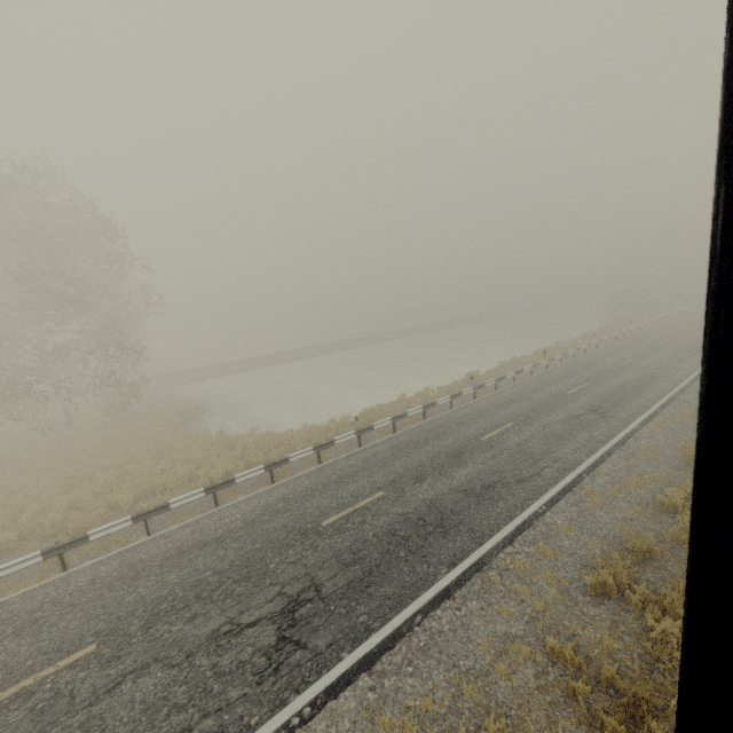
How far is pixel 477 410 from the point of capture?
59.6 feet

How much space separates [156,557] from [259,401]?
18550 mm

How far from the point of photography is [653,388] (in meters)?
18.2

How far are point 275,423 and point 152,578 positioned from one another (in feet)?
43.7

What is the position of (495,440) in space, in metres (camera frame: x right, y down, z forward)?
(5.03, 2.89, 14.32)

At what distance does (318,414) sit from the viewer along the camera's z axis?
23.2m

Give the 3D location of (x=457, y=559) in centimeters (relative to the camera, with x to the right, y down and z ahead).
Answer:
(209, 444, 843)

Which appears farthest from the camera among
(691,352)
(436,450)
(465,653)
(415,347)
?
(415,347)

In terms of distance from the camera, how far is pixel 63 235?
22.1 metres

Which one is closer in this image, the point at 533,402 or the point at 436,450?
the point at 436,450

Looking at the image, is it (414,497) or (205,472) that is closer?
(414,497)

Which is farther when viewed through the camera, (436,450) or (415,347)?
(415,347)

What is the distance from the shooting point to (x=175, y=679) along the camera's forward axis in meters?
6.32

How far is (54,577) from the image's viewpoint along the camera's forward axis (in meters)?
9.55

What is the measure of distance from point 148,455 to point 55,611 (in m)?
10.4

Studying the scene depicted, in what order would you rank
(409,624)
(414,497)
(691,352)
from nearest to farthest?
1. (409,624)
2. (414,497)
3. (691,352)

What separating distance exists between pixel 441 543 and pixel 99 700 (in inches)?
277

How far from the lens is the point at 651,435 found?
13.7 metres

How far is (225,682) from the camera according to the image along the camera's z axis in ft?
20.4

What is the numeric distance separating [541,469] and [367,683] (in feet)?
27.3

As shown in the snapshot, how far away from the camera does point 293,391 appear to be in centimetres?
3048
